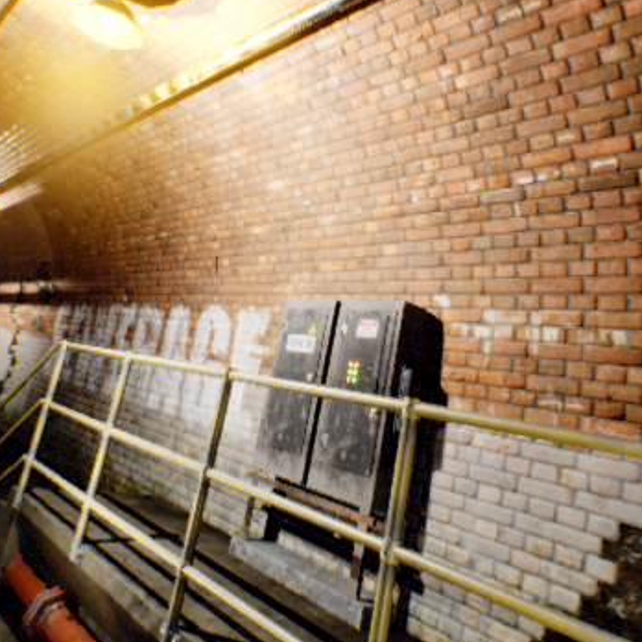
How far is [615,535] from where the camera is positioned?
3.03 meters

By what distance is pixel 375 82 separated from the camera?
3.89 meters

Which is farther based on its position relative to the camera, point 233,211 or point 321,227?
point 233,211

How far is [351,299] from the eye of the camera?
4288mm

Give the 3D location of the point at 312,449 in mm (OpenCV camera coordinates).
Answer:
(-66, 865, 4299)

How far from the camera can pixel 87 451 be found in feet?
24.6

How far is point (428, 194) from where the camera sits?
400 cm

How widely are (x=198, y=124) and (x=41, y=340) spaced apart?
19.6 ft

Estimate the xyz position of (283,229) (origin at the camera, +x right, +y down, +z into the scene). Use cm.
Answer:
(-34, -84, 521)

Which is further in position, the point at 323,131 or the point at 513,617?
the point at 323,131

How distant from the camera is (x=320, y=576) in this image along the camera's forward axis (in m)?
4.05

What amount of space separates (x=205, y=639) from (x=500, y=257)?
2.61 metres

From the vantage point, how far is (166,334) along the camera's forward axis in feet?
22.0

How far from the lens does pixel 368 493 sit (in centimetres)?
380

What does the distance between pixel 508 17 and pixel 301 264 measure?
102 inches

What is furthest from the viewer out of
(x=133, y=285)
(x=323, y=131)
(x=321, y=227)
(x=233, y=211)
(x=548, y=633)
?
(x=133, y=285)

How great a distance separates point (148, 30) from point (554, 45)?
3.27 m

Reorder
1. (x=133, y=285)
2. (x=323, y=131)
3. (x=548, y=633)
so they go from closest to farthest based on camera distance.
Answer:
(x=548, y=633), (x=323, y=131), (x=133, y=285)

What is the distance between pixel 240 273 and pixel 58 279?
5249 millimetres

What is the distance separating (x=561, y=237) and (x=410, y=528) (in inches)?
78.9

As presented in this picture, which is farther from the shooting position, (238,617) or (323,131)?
(323,131)

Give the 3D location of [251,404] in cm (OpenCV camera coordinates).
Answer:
(-62, 70, 532)

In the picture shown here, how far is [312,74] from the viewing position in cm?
417
